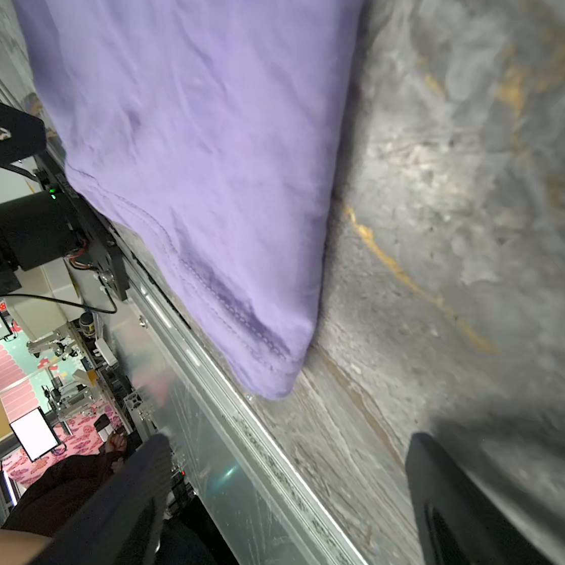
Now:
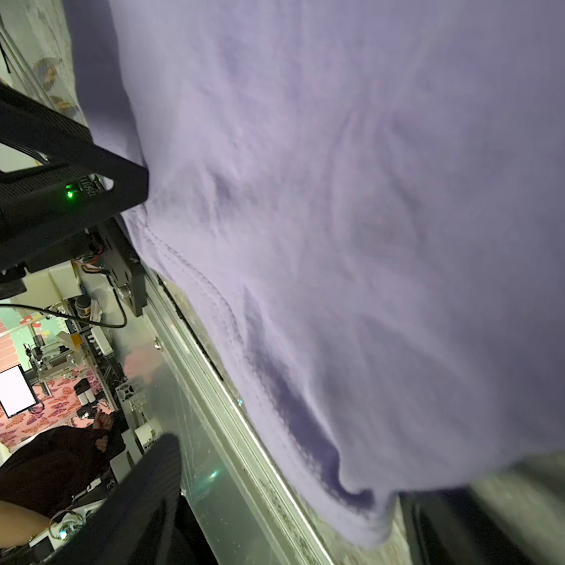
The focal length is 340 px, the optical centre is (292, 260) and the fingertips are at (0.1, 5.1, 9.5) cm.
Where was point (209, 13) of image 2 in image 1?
out of view
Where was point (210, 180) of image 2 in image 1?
[126, 117]
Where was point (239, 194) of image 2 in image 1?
[143, 117]
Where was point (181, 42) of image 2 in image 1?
[86, 9]
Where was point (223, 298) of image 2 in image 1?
[160, 224]
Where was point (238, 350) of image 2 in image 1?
[174, 259]
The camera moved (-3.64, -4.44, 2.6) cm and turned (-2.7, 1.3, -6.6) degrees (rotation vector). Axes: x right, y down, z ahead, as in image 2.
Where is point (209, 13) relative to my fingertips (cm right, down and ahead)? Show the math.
In image 1: out of view, so can't triangulate
Estimated depth ≈ 7.5 cm
Right of the camera ≈ -1.8 cm
Down from the camera ≈ -5.1 cm
From the fingertips = (right, down, depth) - fingertips = (-1.8, -5.1, 7.5) - (0.1, 5.1, 9.5) = (-1.9, -10.2, -2.0) cm
Would the fingertips close on that exact spot? no
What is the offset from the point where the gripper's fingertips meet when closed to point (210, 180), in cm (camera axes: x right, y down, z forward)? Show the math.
In image 1: (126, 117)
Lens distortion: small
Without the rotation = (126, 117) rotated by (2.7, -1.3, 6.6) degrees = (132, 77)
Shift in y = 77 - 180 = -103 px
Pixels from centre = 77 - 260 = -183 px
Depth = (focal length · move down - pixels from centre · move ahead) / shift = (340 · (-4.44) - (-183) · 2.6) / (-103) = (-1509.6 - (-475.8)) / (-103) = -1033.8 / (-103) = 10.0 cm
Right of the camera ≈ -2.4 cm
Down from the camera ≈ -2.2 cm
From the fingertips = (right, down, depth) - fingertips = (-2.4, -2.2, 10.0) - (0.1, 5.1, 9.5) = (-2.5, -7.3, 0.5) cm
Would the fingertips close on that exact spot? no
